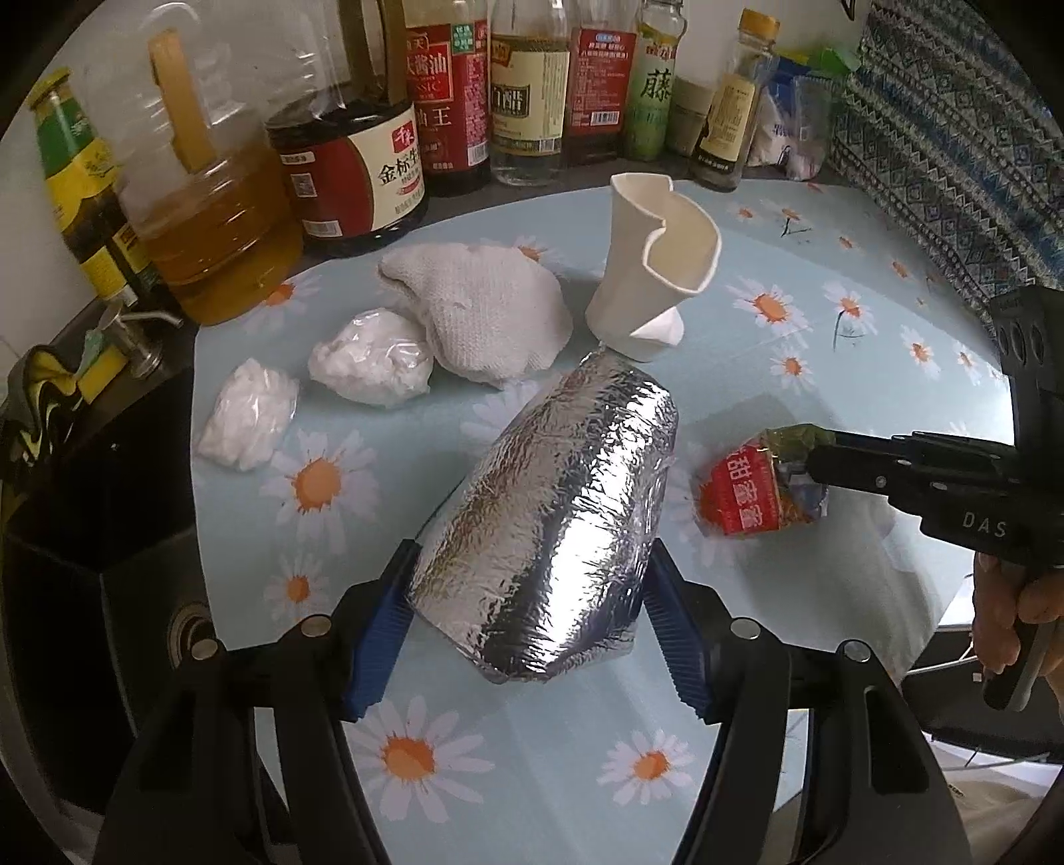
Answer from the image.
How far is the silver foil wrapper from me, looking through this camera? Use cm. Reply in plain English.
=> 8.1 cm from the camera.
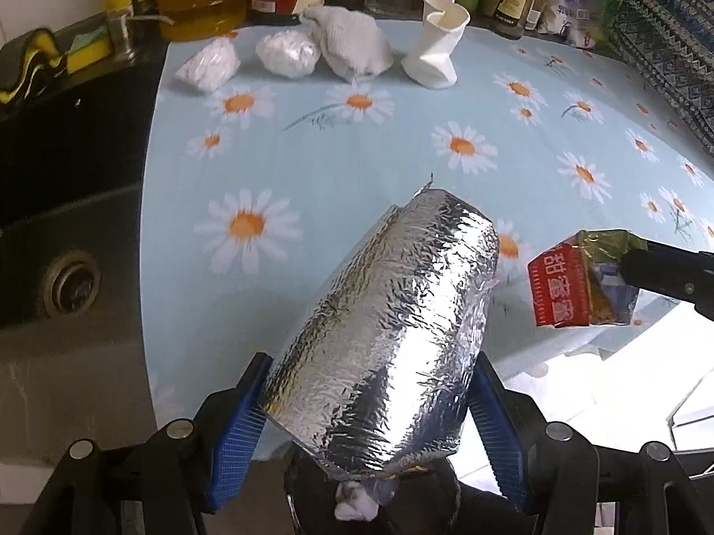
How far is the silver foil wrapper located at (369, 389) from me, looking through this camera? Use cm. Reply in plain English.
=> 8.1 cm from the camera.
